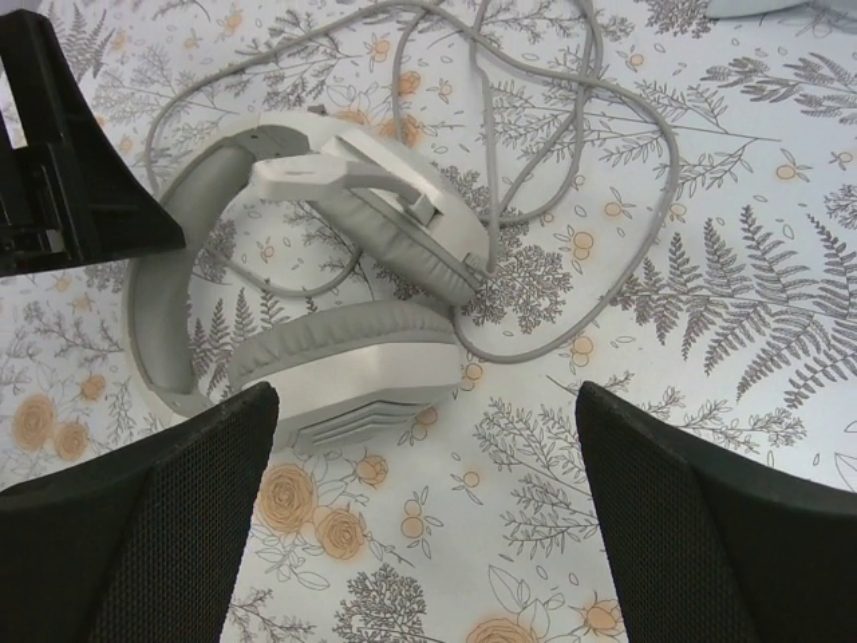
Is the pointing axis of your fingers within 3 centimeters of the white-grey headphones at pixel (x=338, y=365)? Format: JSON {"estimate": false}
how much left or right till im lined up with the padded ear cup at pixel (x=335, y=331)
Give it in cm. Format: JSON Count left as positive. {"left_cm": 3.8}
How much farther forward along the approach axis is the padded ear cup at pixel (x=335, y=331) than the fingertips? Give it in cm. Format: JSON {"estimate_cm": 5.9}
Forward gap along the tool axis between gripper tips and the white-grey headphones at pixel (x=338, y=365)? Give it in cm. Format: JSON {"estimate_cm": 4.3}
